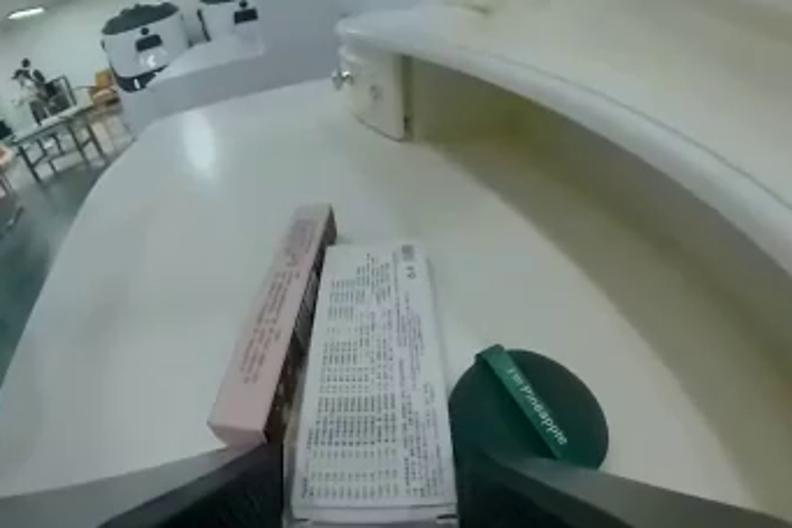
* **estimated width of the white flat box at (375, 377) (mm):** 52
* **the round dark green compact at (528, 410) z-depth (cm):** 10.6
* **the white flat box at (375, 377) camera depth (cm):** 12.1
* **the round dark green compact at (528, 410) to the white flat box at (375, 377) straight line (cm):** 5.3
